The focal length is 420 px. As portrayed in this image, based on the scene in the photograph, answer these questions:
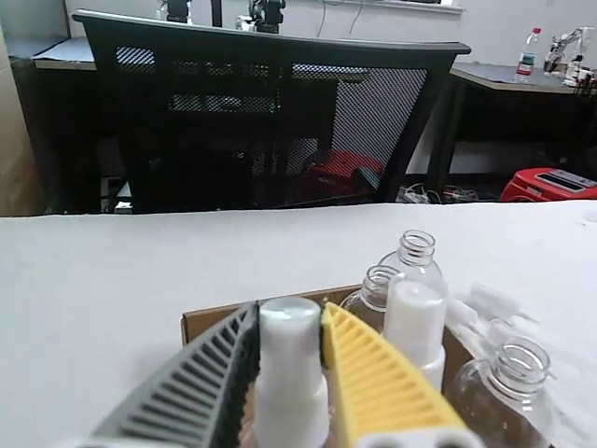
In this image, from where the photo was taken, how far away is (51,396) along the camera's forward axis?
23.2 centimetres

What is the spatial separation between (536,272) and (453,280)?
0.084 m

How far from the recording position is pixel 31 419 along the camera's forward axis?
0.220 metres

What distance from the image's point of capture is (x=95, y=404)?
23.2 centimetres

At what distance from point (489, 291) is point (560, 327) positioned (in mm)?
56

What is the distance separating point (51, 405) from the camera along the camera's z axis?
0.227 m

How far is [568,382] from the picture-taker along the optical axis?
0.931ft

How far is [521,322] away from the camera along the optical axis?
0.322 metres

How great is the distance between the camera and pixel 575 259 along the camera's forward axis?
0.393 m

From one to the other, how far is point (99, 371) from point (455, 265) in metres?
0.283

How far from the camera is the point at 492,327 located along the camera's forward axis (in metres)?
0.316

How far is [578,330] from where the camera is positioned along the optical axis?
0.322 m

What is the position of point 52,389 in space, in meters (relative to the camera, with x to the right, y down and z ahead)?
(-0.133, 0.093, 0.236)

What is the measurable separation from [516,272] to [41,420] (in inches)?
14.22

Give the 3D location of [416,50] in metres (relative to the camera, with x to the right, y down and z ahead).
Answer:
(0.166, -0.231, 0.572)

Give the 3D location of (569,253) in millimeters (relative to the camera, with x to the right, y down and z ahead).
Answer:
(261, 29, 400)
